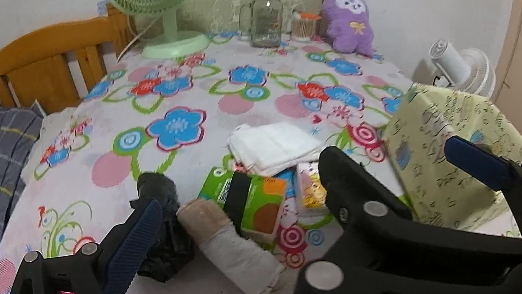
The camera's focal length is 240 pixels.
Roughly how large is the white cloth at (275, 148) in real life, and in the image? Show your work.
Physical span ~ 10.0 cm
Endpoints: (231, 152), (323, 145)
Span in pixels = sqrt((323 - 231)**2 + (152 - 145)**2) = 92 px
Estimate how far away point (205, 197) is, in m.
0.193
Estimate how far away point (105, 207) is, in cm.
20.5
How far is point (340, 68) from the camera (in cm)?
46.7
